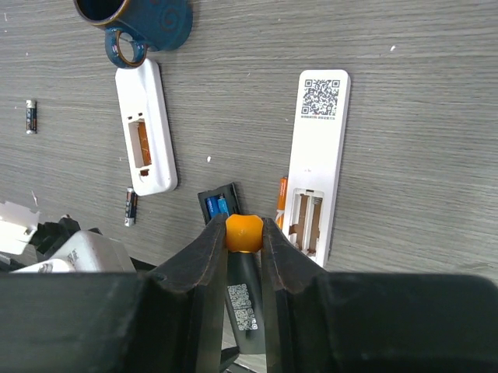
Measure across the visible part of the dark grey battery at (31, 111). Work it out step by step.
Physical size ≈ 4.3 cm
Opposite edges: (31, 99), (31, 134)
Apparent size = 134 − 99 = 35 px
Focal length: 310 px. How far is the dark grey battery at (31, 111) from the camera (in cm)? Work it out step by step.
Depth = focal length × physical size ÷ apparent size = 310 × 4.3 ÷ 35 = 38.1 cm
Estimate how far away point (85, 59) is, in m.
0.345
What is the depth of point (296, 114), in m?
0.228
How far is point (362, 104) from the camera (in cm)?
22.7
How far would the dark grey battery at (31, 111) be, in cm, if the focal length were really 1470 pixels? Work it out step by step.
Depth = focal length × physical size ÷ apparent size = 1470 × 4.3 ÷ 35 = 180.6 cm
